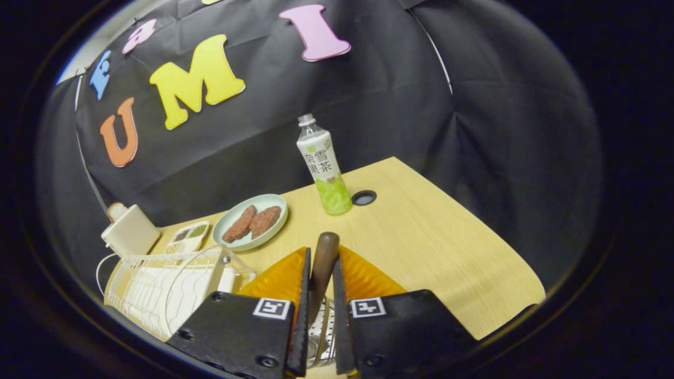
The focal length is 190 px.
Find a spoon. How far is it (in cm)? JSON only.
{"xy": [326, 246], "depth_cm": 12.2}
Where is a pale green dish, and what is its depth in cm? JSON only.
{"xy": [277, 203], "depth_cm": 46.1}
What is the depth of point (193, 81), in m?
0.46
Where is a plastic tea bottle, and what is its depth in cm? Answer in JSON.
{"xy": [324, 169], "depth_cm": 32.4}
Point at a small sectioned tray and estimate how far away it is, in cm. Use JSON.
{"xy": [189, 236], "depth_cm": 42.4}
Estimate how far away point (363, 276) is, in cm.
9.9
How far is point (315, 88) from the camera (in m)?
0.54
